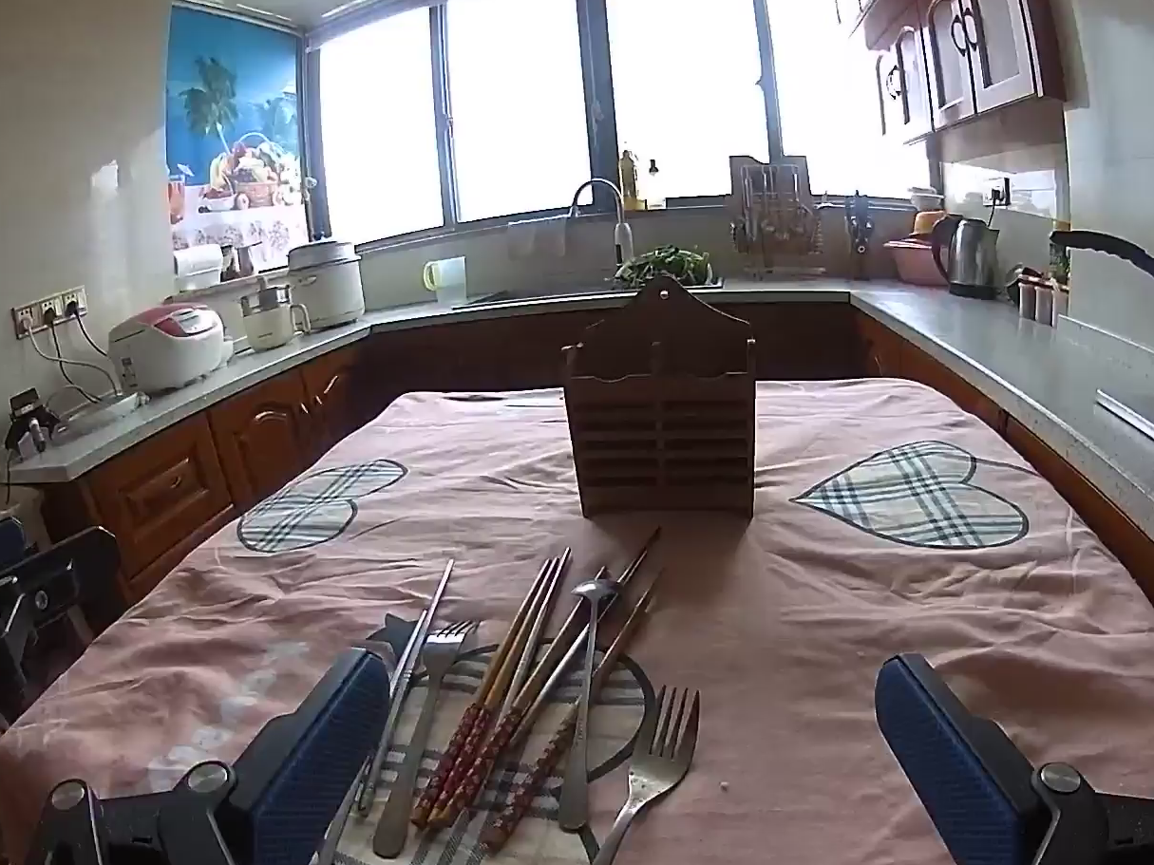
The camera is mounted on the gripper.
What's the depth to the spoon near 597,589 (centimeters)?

36.2 centimeters

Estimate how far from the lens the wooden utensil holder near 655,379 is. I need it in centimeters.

43.0 centimeters

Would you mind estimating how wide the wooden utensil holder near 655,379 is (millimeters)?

144 millimeters

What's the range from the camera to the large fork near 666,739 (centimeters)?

26.1 centimeters

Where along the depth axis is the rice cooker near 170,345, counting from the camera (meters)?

1.063 meters

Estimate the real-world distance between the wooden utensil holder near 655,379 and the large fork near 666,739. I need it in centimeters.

26.2 centimeters

